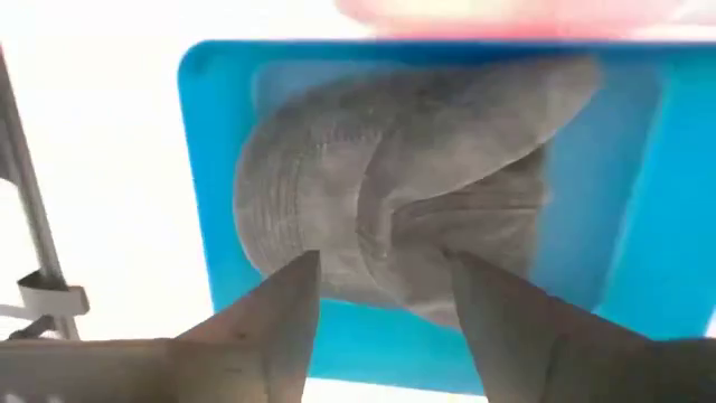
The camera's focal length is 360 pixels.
- pixel (47, 175) depth from viewpoint: 28.1 centimetres
- Euclidean pixel (507, 296)–the grey hat @ (392, 202): 11.6 centimetres
- distance pixel (336, 198) to pixel (700, 376): 16.8 centimetres
